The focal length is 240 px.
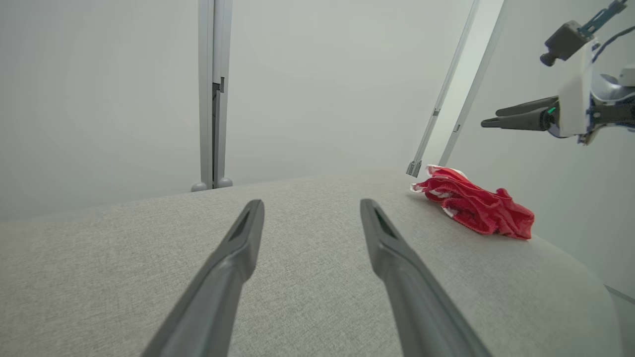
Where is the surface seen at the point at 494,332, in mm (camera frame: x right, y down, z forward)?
(166, 134, 221)

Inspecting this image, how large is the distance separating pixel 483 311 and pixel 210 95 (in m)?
0.625

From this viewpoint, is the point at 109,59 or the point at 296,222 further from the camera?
the point at 109,59

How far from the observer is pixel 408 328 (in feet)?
0.200

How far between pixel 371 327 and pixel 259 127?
1.945 feet

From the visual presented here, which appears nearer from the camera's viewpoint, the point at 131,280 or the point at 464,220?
the point at 131,280

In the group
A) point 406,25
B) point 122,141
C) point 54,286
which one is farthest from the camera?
point 406,25

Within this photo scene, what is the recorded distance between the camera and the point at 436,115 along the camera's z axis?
1.183 metres

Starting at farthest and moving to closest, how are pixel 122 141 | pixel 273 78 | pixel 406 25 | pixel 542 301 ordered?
pixel 406 25 → pixel 273 78 → pixel 122 141 → pixel 542 301

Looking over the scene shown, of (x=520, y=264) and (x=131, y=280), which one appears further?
(x=520, y=264)

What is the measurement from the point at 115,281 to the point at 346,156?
2.713 ft

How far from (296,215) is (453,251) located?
21.4 cm

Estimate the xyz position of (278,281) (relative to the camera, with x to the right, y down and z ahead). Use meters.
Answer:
(-0.035, 0.083, 0.220)

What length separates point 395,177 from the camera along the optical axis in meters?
0.583

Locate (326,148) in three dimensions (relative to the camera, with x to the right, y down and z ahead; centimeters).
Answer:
(3.0, -14.5, 86.2)

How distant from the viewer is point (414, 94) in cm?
102.5

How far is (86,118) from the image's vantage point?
43.0cm

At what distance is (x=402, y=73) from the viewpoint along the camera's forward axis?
0.917 meters

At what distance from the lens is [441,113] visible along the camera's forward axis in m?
1.184

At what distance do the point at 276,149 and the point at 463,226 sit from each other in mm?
533

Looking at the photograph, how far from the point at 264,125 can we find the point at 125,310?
22.59 inches

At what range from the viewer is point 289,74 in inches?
25.79

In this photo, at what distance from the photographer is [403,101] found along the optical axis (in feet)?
3.274
